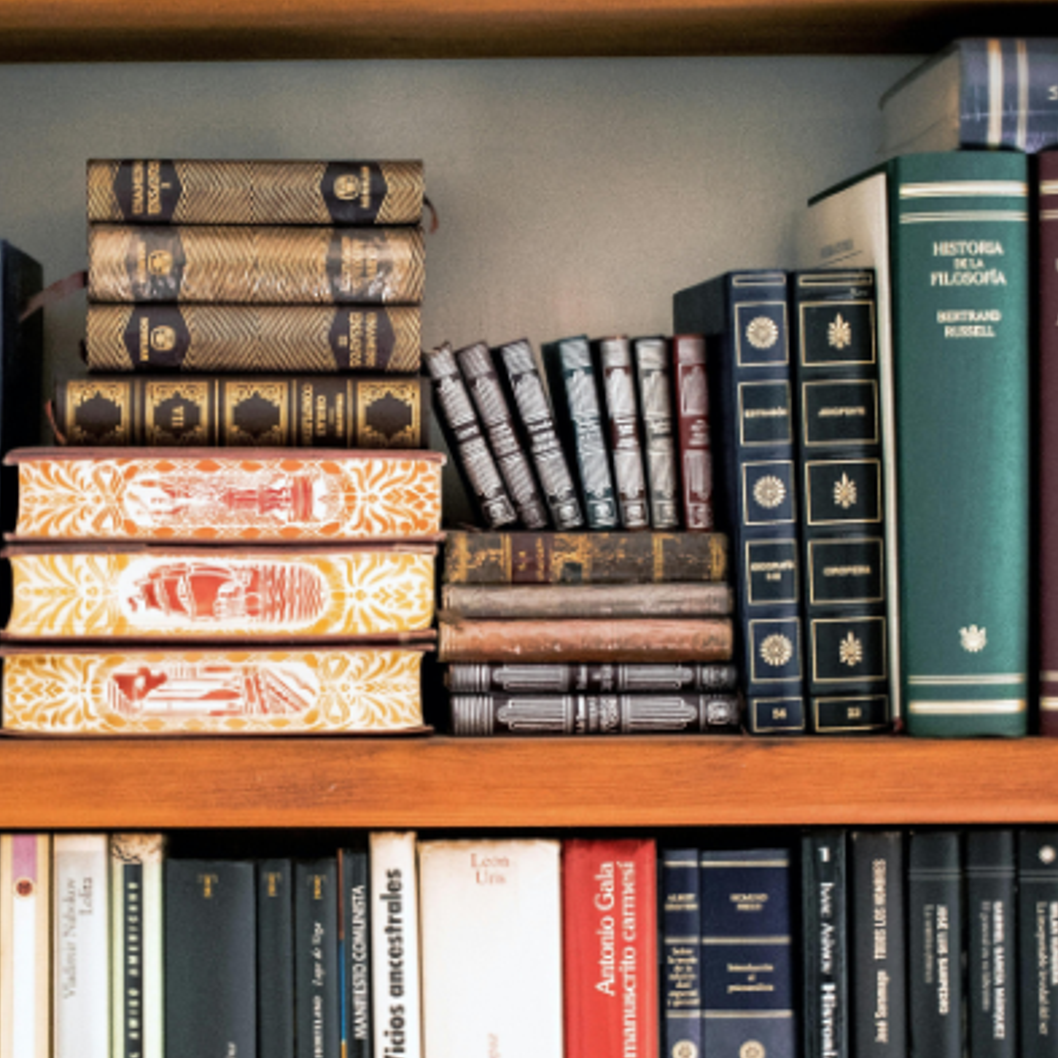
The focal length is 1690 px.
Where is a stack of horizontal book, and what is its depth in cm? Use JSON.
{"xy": [588, 633], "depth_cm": 70.6}
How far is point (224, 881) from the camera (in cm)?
69.5
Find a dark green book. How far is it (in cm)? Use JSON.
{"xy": [965, 440], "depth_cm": 68.4}
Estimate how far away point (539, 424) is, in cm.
72.8
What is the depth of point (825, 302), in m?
0.704
